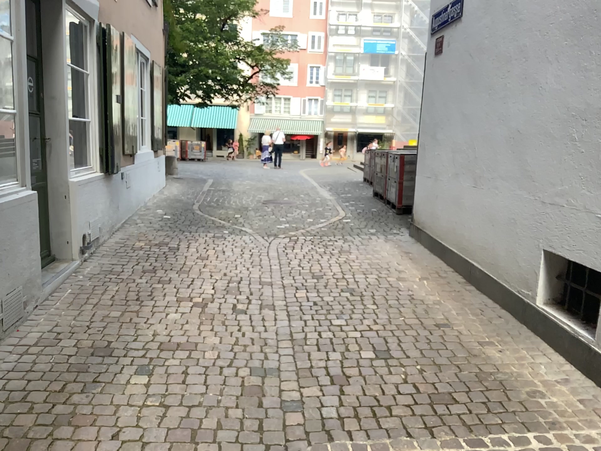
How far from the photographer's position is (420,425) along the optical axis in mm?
2344

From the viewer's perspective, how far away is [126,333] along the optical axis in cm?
320

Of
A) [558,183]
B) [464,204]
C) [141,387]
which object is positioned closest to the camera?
[141,387]

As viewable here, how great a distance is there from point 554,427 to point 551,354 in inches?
32.5

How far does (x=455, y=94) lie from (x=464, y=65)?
306mm

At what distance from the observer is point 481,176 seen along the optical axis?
4.27 m

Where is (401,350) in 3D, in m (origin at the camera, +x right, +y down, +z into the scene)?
(0.66, 0.77, 3.12)

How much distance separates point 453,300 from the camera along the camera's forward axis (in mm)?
4020

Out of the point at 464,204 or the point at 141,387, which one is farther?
the point at 464,204

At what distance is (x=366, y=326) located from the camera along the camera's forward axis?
137 inches

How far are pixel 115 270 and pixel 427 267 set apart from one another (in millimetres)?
2964

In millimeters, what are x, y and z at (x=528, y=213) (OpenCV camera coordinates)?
(1633, -84, 3523)

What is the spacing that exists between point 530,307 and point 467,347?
632mm

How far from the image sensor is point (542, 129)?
3.38 meters

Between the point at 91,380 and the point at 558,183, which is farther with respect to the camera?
the point at 558,183

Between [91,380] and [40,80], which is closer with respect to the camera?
[91,380]

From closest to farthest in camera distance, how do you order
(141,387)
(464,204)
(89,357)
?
(141,387), (89,357), (464,204)

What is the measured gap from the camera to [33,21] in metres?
3.87

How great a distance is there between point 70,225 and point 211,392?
2.59m

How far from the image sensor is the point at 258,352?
306 cm

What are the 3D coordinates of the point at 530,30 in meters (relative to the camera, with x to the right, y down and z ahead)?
(1.66, -1.38, 3.54)

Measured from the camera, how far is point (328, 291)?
13.8 ft

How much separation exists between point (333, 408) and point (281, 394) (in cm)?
29
